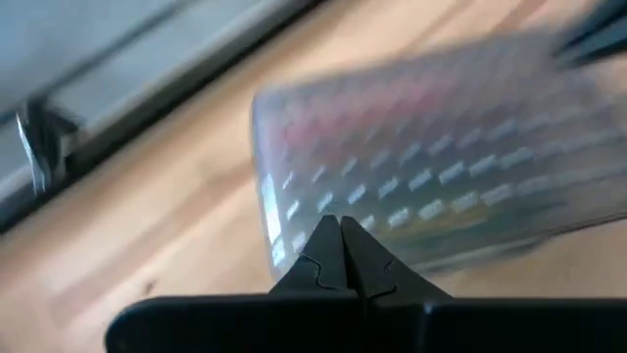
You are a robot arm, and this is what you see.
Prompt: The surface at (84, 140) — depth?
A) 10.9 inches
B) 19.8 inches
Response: A

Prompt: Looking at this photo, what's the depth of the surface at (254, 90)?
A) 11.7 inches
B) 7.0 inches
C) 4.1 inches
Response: A

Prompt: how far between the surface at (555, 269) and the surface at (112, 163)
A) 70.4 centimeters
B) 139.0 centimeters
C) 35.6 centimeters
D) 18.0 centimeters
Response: C

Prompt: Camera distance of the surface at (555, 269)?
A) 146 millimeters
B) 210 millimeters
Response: B

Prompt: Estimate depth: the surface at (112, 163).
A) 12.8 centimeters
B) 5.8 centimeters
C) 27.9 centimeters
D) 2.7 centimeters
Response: C

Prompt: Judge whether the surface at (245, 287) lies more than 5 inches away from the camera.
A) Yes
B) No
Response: A

